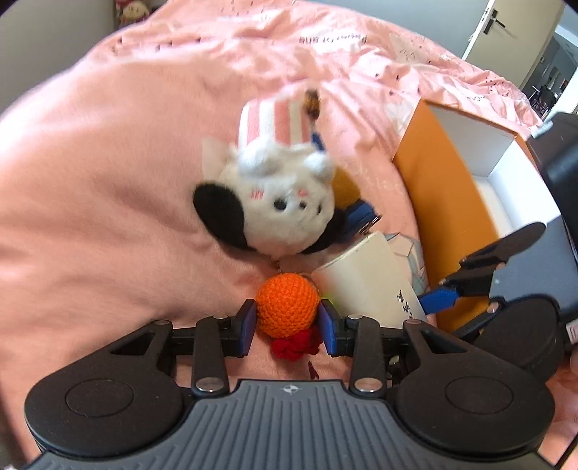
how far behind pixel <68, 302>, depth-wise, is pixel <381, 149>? Estimated 27.4 centimetres.
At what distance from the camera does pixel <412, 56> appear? Somewhere near 67.6 centimetres.
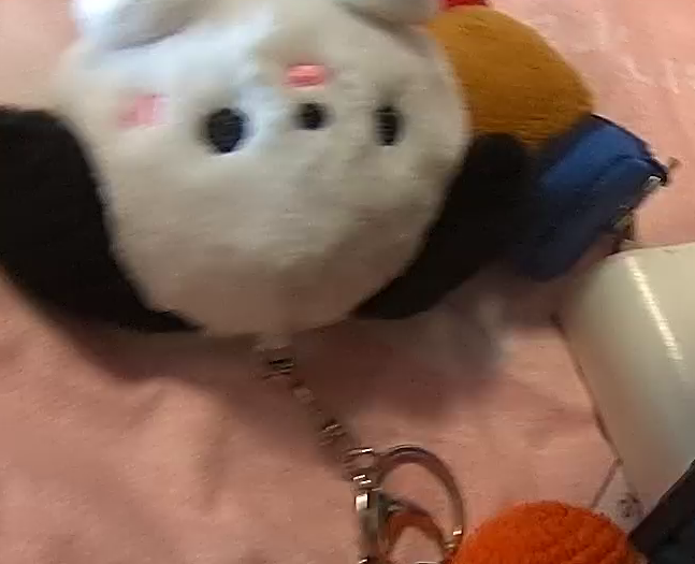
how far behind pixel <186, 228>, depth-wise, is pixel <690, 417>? Estimated 3.8 centimetres.
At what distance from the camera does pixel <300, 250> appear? Somewhere near 13.1 centimetres.
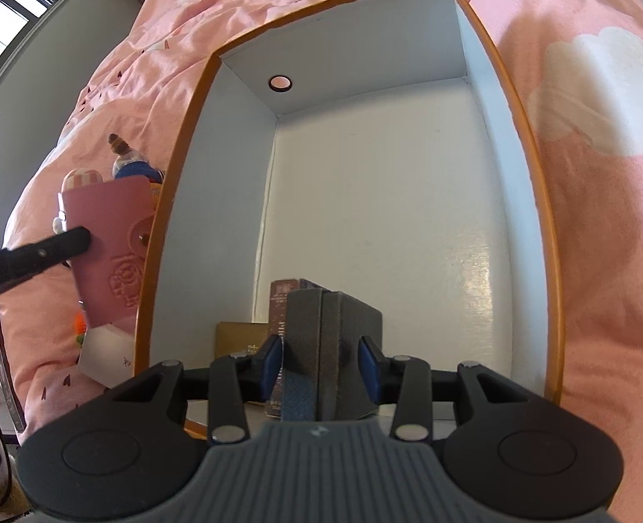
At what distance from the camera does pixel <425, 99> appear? Somewhere near 24.8 centimetres.
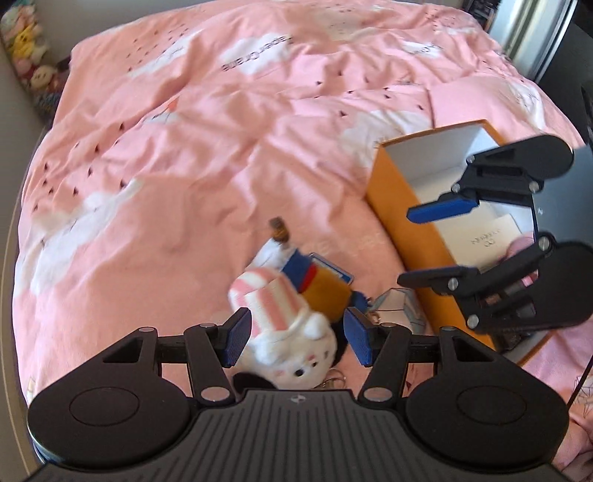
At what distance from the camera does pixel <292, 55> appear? Somewhere near 48.8 centimetres.
